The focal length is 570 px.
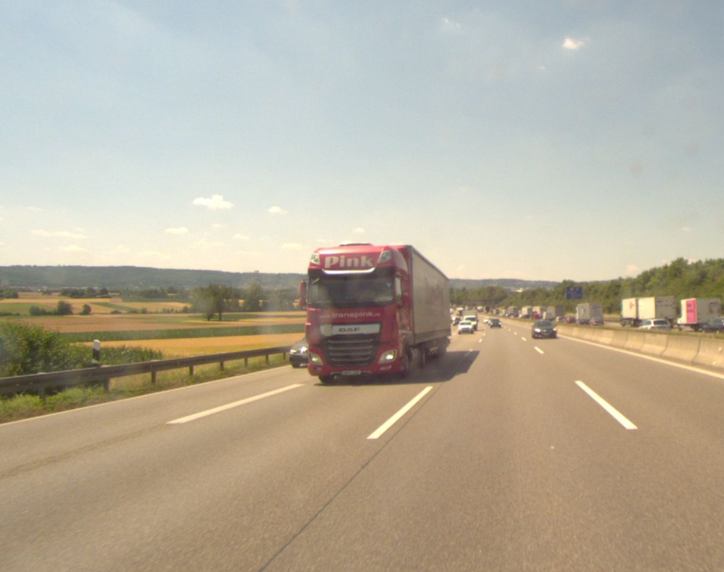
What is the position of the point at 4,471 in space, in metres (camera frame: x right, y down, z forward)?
(-4.26, 2.37, 8.44)

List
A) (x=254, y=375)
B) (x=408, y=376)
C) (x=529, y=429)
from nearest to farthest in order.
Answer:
(x=529, y=429) → (x=408, y=376) → (x=254, y=375)

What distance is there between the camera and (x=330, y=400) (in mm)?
13190

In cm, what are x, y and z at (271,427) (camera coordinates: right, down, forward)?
(-139, 243, 1033)

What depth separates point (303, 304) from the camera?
54.1ft

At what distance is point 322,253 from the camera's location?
16.6 metres

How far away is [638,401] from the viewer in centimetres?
991

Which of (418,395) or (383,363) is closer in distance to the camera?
(418,395)

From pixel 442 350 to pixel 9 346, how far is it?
15.1 meters

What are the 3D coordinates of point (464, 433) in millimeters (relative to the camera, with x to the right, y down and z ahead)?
(1569, 2192, 8295)

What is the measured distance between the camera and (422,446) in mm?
7710

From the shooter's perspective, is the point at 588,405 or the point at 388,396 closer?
the point at 588,405

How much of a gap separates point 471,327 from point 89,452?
199ft

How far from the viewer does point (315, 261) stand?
1648 centimetres

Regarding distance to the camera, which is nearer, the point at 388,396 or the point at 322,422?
the point at 322,422

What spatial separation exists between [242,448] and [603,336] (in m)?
29.2

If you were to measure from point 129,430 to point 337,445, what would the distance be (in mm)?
4644

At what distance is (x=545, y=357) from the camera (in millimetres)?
22260

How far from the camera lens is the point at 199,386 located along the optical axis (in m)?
19.0

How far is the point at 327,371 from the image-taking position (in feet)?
51.8

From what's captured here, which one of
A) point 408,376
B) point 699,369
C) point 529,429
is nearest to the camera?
point 529,429

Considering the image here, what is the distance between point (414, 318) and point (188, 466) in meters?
11.1

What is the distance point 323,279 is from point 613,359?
11.4 m
